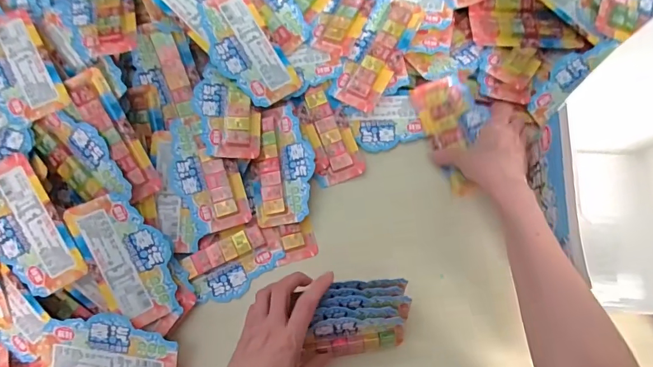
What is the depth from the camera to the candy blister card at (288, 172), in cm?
49.5
